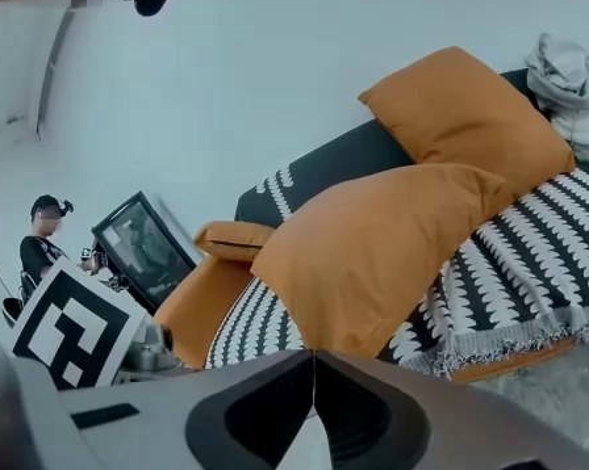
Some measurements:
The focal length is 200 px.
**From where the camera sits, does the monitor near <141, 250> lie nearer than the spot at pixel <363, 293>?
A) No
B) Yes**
A

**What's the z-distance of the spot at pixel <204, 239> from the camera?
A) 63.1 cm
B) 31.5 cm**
A

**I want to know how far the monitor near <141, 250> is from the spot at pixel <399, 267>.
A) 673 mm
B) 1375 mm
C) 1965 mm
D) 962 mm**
B

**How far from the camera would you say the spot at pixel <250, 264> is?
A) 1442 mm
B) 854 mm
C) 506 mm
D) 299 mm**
B

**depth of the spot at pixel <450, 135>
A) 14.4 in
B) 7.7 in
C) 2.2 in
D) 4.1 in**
A

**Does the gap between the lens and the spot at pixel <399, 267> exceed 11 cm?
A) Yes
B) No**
A

